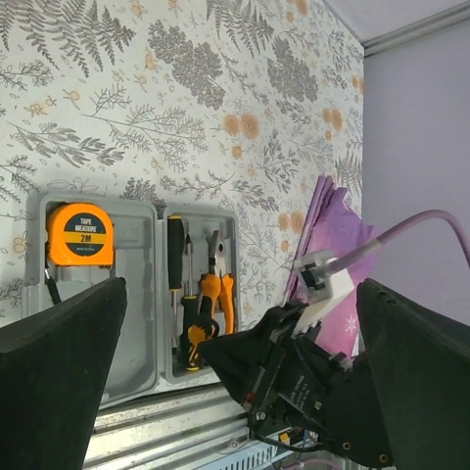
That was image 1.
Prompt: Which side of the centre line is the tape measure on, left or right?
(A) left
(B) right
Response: (A) left

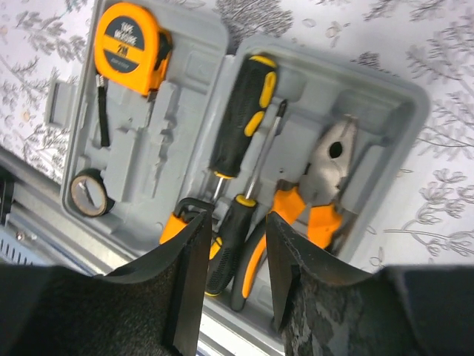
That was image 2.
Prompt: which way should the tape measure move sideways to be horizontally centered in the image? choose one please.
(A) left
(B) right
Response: (B) right

